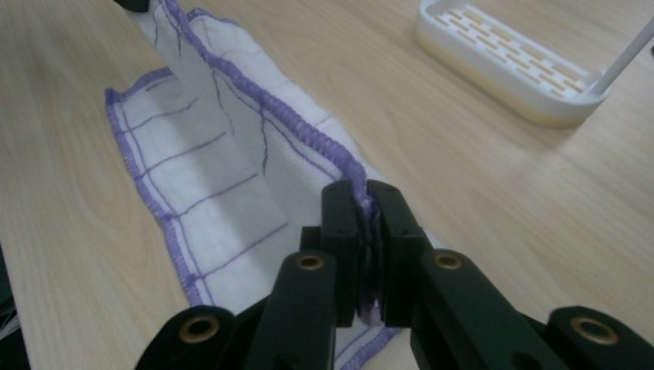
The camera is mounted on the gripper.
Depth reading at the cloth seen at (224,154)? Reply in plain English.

As far as I can tell, the cloth seen at (224,154) is 9.4 inches from the camera.

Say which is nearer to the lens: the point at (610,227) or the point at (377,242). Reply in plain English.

Comparing the point at (610,227) and the point at (377,242), the smaller distance from the camera belongs to the point at (377,242).

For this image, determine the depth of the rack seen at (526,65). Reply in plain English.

Along the camera's viewing axis, the rack seen at (526,65) is 10.6 inches out.

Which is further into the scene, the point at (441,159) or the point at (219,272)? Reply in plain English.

Of the two, the point at (441,159) and the point at (219,272), the farther is the point at (441,159).

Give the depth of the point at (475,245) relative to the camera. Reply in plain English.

Along the camera's viewing axis, the point at (475,245) is 7.9 inches out.

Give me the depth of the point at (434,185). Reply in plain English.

From where the picture was taken, the point at (434,185) is about 8.8 inches away.

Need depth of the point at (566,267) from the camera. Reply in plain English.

The point at (566,267) lies at roughly 7.6 inches from the camera.

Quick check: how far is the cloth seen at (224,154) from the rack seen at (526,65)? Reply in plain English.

The distance of the cloth seen at (224,154) from the rack seen at (526,65) is about 9.8 inches.

